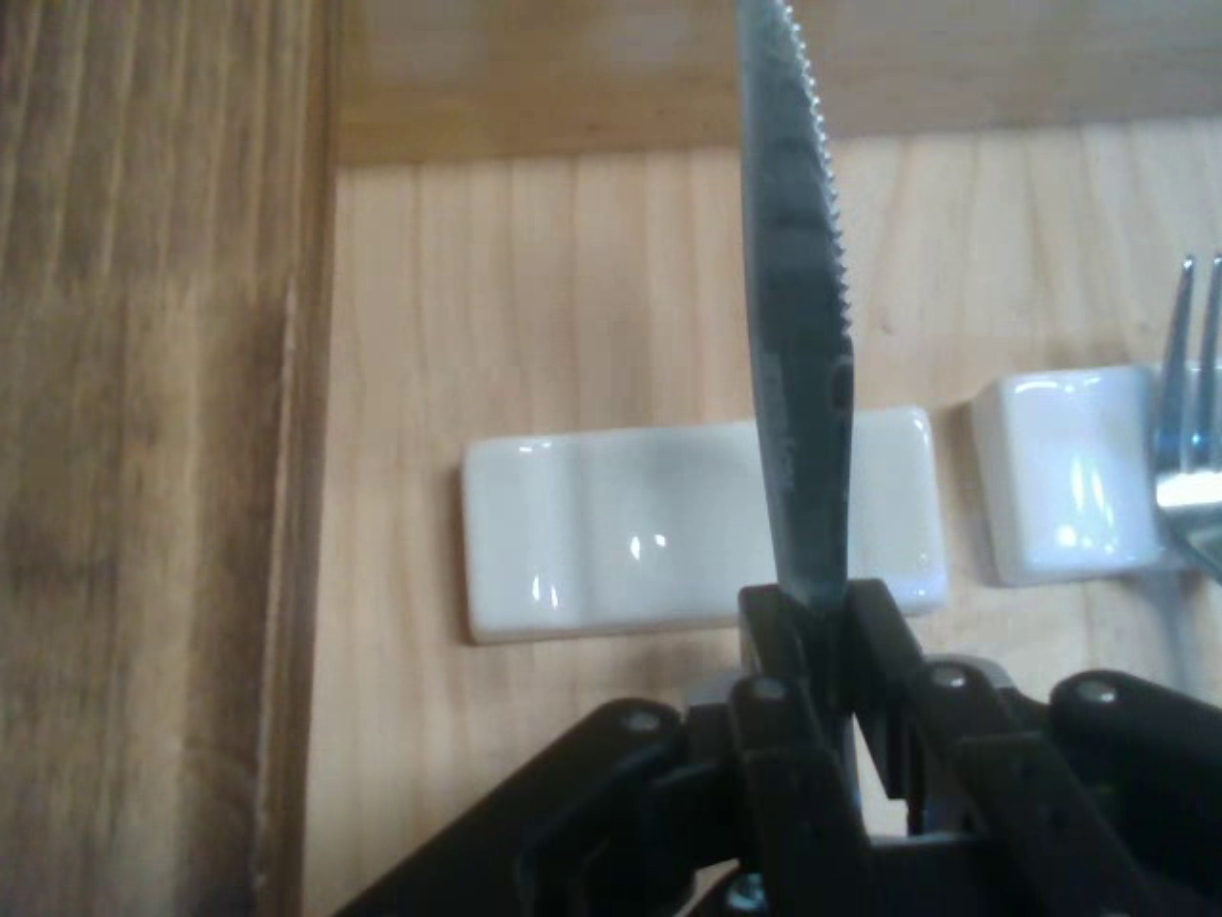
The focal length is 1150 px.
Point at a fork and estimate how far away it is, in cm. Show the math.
Pixel: (1186, 415)
Edges: (1187, 256), (1187, 558)
Span in pixels = 558 - 256 = 302 px
Real span: about 6.5 cm
Distance = focal length * real span / span in pixels = 1150 * 6.5 / 302 = 24.8 cm
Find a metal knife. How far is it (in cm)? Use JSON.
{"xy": [791, 234], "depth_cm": 15.3}
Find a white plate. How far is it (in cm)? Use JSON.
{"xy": [613, 530], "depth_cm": 24.8}
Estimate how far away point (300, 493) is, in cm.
16.7
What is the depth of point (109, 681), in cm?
15.4
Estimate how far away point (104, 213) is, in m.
0.17
